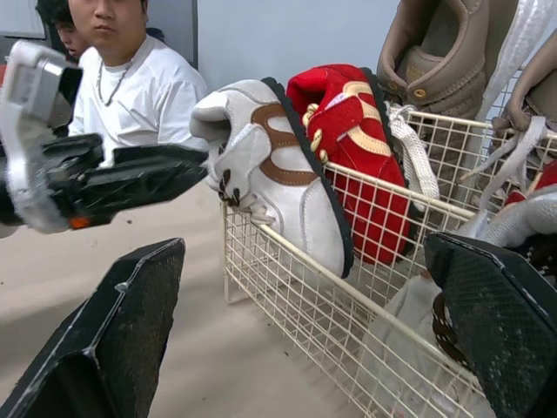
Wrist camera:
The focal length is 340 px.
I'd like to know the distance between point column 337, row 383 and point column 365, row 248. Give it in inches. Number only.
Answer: 3.9
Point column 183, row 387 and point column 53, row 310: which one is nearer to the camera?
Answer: point column 183, row 387
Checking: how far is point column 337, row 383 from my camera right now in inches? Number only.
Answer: 9.6
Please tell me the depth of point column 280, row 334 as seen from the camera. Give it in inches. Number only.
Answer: 11.4
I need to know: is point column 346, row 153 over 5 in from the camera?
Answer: Yes
